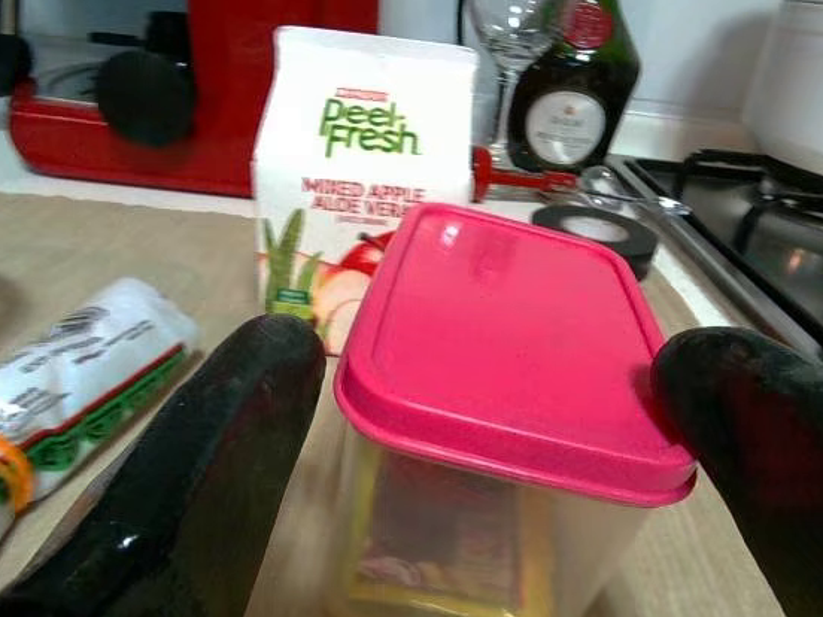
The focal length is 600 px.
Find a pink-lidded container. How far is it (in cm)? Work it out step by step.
Position in the image: (509, 462)
Endpoints: (337, 401), (690, 489)
Span in pixels = √((690 − 337)² + (489 − 401)²) = 364 px
Real span ≈ 5.7 cm
Distance from the camera = focal length × real span / span in pixels = 600 × 5.7 / 364 = 9.4 cm
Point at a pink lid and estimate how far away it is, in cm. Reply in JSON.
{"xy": [506, 340], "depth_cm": 11.3}
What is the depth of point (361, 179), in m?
0.18
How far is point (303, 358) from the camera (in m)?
0.10
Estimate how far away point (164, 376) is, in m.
0.17
